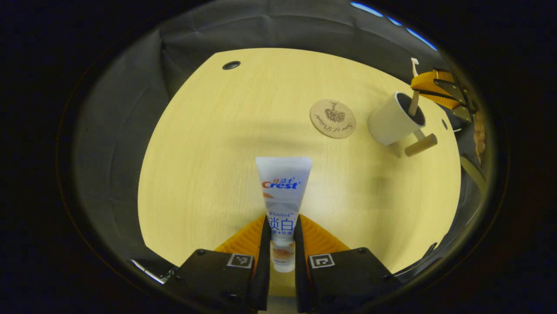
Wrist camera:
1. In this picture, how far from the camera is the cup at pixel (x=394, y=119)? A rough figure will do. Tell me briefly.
Looks like 6 inches.
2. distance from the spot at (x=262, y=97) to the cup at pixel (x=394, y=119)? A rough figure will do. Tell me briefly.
It's about 9 inches.
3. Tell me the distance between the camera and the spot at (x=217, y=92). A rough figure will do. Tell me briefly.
Maybe 9 inches.
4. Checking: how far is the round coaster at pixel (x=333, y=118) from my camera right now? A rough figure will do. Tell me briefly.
It's about 9 inches away.
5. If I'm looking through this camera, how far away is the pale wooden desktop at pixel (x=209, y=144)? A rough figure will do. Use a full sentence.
The pale wooden desktop at pixel (x=209, y=144) sits about 9 inches away.
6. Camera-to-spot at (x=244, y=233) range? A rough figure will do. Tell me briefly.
Depth: 4 inches.
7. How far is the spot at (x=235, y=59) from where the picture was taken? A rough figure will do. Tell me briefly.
Close to 11 inches.
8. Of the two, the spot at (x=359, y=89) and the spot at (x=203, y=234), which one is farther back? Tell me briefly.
It would be the spot at (x=359, y=89).
